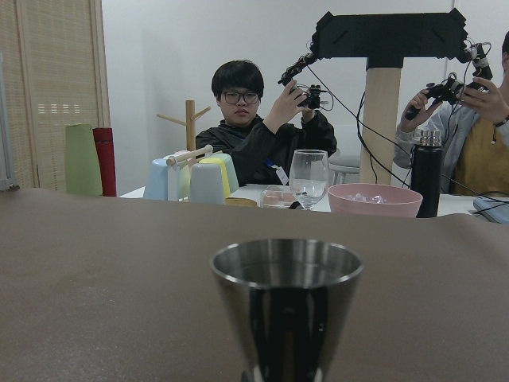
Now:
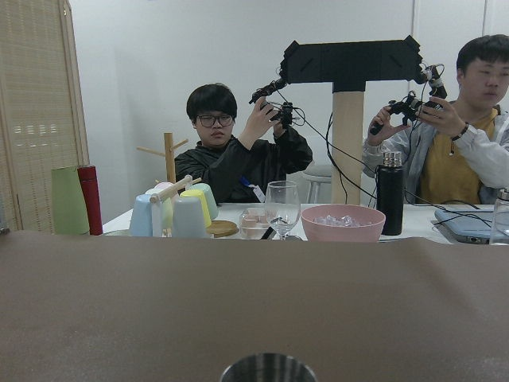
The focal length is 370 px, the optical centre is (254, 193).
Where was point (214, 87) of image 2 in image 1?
[241, 63]
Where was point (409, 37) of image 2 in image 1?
[455, 9]
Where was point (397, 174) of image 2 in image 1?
[435, 155]
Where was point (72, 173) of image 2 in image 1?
[87, 131]
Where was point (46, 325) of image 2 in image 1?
[41, 272]
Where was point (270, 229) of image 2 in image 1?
[293, 204]
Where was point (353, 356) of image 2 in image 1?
[396, 325]
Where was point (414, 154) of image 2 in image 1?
[450, 143]
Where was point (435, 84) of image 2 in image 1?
[480, 64]
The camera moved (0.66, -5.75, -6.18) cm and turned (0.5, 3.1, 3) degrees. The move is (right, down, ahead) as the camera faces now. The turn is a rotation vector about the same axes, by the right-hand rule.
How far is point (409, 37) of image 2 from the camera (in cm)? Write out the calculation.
Match in image 1: (455, 9)
Lens distortion: small
With the camera's turn undone = (455, 9) rotated by (-0.5, -3.1, -3) degrees = (420, 8)
Disparity in y = 8 - 37 = -29 px
Pixels from centre = 8 - 193 = -185 px
Depth = (focal length * move down - pixels from centre * move ahead) / disparity = (370 * (-5.75) - (-185) * (-6.18)) / (-29) = (-2127.5 - 1143.3) / (-29) = -3270.8 / (-29) = 112.8 cm
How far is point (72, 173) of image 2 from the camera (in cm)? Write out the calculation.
Match in image 1: (87, 131)
Lens distortion: small
With the camera's turn undone = (87, 131) rotated by (-0.5, -3.1, -3) degrees = (59, 142)
Disparity in y = 142 - 173 = -31 px
Pixels from centre = 142 - 193 = -51 px
Depth = (focal length * move down - pixels from centre * move ahead) / disparity = (370 * (-5.75) - (-51) * (-6.18)) / (-31) = (-2127.5 - 315.18) / (-31) = -2442.68 / (-31) = 78.8 cm
